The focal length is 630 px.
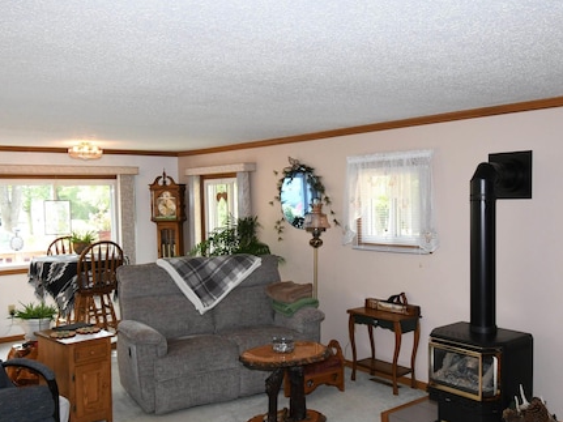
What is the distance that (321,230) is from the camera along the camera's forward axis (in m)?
6.10

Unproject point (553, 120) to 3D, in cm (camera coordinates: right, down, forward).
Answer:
(186, -62, 426)

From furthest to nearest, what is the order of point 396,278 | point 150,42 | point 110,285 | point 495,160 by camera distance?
point 110,285 → point 396,278 → point 495,160 → point 150,42

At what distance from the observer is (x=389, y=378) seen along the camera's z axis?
212 inches

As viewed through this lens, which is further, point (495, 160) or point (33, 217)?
point (33, 217)

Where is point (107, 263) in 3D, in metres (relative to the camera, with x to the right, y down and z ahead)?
(-1.84, 0.56, 6.71)

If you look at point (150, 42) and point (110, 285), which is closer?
point (150, 42)

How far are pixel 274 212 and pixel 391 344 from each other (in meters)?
2.13

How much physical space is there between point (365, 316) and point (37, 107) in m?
3.05

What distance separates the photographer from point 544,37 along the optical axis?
8.49 feet

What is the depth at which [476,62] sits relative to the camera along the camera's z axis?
304 cm

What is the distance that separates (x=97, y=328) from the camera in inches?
188

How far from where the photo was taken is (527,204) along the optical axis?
174 inches

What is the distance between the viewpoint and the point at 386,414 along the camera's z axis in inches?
182

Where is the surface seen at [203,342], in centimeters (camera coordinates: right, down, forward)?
(-64, 107, 508)

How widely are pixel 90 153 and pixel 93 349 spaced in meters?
2.33

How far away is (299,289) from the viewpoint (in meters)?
5.61

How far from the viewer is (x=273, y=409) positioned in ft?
14.4

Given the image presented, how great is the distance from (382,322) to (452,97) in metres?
2.03

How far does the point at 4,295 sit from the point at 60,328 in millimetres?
3079

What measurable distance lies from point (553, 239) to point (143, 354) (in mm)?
3106

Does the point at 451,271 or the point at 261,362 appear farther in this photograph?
the point at 451,271

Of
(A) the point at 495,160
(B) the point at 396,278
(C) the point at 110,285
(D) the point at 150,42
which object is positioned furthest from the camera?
(C) the point at 110,285
